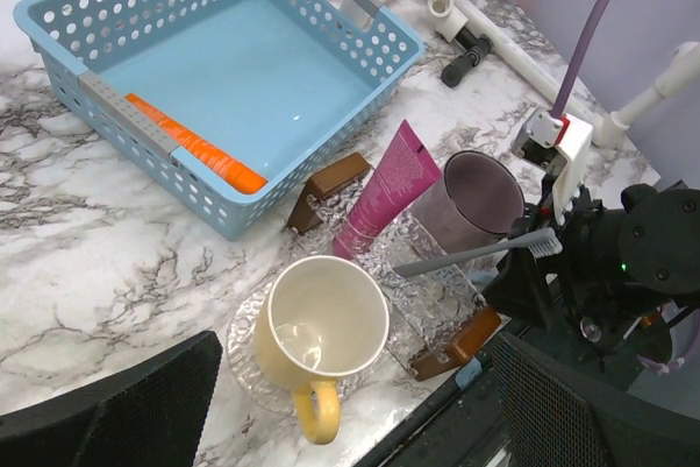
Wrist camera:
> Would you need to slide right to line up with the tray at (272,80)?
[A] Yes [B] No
[B]
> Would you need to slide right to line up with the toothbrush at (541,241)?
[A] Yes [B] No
[A]
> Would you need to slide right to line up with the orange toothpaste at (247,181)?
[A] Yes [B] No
[B]
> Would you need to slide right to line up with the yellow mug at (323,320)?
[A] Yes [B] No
[B]
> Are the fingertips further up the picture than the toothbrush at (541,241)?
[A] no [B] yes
[A]
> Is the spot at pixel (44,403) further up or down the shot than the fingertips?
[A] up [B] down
[B]
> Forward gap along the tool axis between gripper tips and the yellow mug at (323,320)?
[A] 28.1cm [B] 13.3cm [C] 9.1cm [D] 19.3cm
[B]
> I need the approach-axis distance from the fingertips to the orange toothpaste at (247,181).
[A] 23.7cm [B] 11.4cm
[A]
